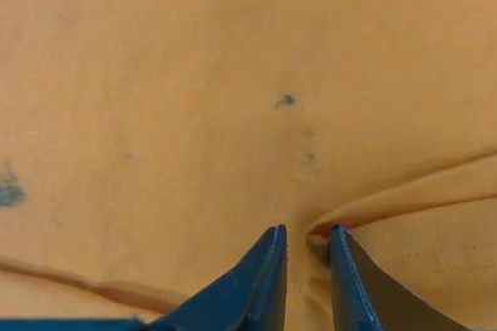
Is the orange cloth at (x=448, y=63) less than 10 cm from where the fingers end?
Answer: yes
